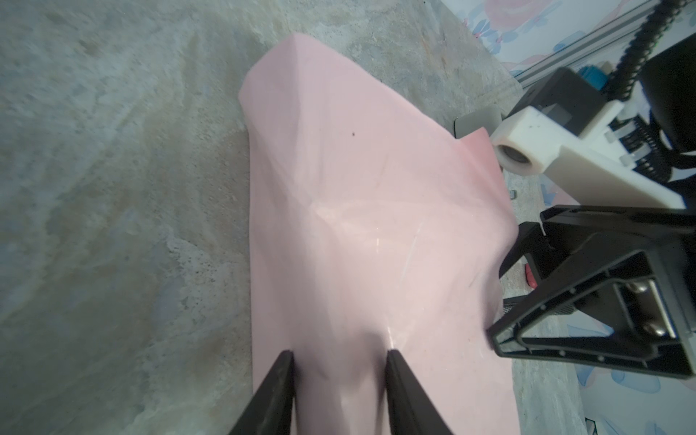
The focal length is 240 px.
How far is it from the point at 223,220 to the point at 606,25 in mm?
791

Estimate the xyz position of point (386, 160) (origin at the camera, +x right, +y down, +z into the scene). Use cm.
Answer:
(1.8, -2.4, 10.2)

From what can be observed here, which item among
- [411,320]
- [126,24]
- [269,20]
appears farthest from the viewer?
[269,20]

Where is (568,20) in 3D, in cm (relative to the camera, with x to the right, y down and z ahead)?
(44.4, -37.2, 48.0)

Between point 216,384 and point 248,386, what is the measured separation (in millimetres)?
17

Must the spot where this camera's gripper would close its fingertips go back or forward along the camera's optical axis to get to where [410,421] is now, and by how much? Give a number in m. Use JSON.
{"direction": "back", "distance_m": 0.031}

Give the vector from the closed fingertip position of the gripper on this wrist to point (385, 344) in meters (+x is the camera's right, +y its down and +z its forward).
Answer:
(0.016, -0.009, -0.005)

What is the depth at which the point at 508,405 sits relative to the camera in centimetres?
13.8

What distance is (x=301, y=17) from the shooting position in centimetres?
19.5

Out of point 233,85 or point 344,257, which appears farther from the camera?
point 233,85

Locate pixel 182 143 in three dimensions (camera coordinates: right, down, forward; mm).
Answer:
(-86, -40, 131)

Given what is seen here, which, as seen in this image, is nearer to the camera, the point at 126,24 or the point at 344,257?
the point at 344,257

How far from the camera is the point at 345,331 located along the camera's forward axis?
77 millimetres

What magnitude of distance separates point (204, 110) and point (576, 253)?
226 millimetres

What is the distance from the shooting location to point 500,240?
148mm

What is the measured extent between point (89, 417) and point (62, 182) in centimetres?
9.0

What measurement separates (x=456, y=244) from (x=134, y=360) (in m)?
0.156

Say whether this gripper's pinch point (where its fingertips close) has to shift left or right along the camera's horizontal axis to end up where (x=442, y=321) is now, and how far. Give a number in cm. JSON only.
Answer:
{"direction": "right", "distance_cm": 4.7}

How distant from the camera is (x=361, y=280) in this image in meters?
0.086

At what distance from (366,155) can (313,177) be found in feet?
0.083

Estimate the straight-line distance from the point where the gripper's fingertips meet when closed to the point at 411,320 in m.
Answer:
0.033

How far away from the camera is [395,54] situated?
0.271 m

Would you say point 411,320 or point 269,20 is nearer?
point 411,320

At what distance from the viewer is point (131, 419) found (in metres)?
0.103

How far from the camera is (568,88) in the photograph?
130 millimetres

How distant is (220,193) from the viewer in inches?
5.44

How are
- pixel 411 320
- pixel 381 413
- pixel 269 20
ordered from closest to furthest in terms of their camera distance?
pixel 381 413
pixel 411 320
pixel 269 20
